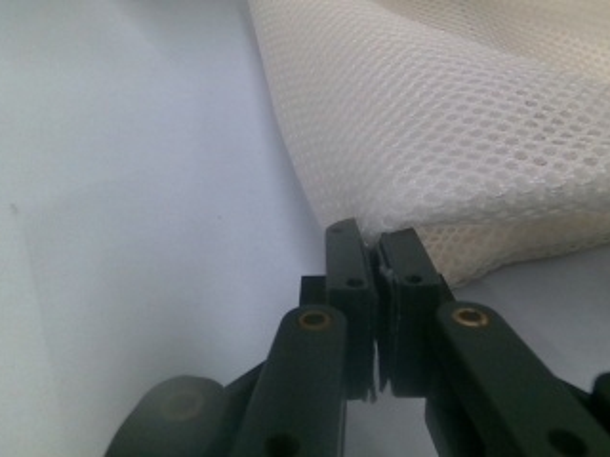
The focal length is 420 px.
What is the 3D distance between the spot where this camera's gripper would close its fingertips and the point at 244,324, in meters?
0.045

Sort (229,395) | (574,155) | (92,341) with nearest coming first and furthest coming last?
(229,395) → (574,155) → (92,341)

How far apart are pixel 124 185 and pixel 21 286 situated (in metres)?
0.048

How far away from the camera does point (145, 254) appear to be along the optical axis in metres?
0.148

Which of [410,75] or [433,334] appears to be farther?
[410,75]

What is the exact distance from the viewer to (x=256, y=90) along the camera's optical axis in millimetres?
191

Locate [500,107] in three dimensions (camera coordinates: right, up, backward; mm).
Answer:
(51, 32, -106)

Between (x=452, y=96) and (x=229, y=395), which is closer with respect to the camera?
(x=229, y=395)

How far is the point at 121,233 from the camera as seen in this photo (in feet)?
0.495

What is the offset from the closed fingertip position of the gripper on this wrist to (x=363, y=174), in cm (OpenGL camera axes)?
(0.1, 2.2, -0.4)

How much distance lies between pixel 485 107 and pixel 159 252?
11.4 centimetres

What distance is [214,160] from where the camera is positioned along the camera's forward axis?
0.170 meters

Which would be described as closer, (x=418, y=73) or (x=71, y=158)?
(x=418, y=73)

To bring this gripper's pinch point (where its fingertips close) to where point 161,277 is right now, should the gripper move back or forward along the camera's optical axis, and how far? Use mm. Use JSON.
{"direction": "forward", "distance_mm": 31}

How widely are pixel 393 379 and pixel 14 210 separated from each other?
0.154 meters

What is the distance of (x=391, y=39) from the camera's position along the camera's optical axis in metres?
0.145

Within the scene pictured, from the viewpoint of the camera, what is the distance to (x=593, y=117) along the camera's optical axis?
102 mm

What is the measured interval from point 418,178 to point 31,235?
0.137 metres

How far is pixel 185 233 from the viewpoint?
0.498ft

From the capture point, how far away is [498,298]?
0.498 feet

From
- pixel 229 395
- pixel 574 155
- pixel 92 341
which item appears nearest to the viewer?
pixel 229 395

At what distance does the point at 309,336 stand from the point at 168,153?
127 mm

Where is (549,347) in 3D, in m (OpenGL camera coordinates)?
(0.085, -0.041, -0.138)

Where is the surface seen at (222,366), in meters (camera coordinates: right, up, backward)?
(-0.024, -0.041, -0.124)

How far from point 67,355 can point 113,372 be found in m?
0.016

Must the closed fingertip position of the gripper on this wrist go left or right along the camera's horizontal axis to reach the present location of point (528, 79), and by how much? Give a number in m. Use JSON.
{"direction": "right", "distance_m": 0.048}

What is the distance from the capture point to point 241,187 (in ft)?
0.533
